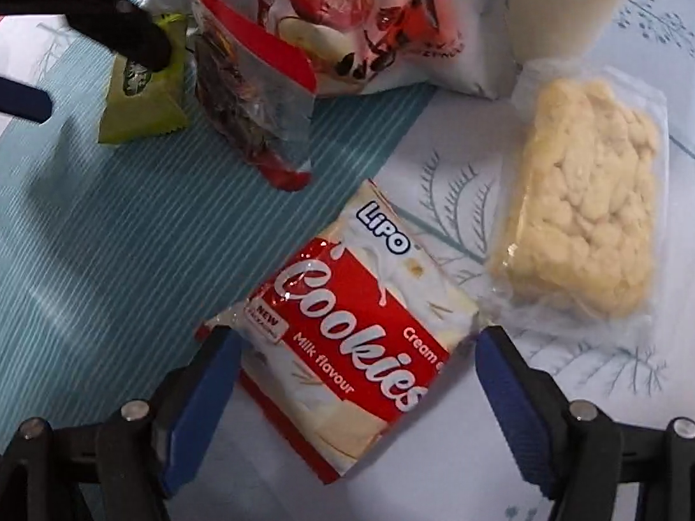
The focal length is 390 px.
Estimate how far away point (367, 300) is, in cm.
12.3
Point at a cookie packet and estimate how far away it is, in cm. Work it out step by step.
Position in the image: (358, 322)
Opposite edges: (285, 262), (415, 407)
Size in the image = √((415 - 285)² + (407 - 262)²) = 195 px
Real size ≈ 6.4 cm
Depth = focal length · real size / size in the image = 390 · 6.4 / 195 = 12.8 cm
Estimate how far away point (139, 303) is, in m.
0.140
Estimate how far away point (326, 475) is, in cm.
11.3
